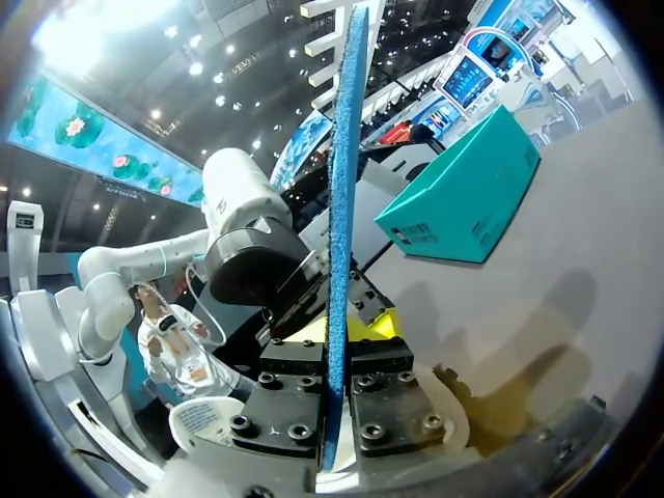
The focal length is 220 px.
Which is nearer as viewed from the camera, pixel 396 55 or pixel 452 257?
pixel 452 257

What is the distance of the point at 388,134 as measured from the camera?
683.5 centimetres

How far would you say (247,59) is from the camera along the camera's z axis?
393.0 cm

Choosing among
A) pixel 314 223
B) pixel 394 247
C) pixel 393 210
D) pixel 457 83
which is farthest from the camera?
pixel 457 83

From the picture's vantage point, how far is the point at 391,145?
2.64 m

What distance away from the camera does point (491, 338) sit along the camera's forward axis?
0.16 metres

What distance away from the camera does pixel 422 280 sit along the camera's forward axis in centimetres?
40.6

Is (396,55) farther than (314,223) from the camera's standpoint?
Yes

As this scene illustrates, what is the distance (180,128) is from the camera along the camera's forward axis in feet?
13.57

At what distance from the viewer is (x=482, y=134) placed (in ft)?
0.90

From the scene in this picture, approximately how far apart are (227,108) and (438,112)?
6.66 meters

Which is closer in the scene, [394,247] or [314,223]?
[394,247]

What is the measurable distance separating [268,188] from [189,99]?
20.149ft

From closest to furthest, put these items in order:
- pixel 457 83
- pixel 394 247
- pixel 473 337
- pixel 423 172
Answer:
pixel 473 337
pixel 423 172
pixel 394 247
pixel 457 83

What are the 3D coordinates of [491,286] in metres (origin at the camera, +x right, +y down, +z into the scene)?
(0.192, 0.059, 0.221)

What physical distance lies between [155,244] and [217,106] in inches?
234.92

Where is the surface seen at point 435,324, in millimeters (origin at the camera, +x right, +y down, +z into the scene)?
(134, 116, 263)

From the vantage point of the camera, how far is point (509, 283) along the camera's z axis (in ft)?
0.64

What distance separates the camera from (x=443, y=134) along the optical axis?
6195 millimetres

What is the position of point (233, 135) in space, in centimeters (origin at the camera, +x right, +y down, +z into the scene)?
(-303.2, -306.0, 546.8)

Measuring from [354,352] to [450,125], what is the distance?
799.3 cm

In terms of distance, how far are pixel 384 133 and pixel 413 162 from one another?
5.14 m

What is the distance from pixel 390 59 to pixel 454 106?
3.24 m
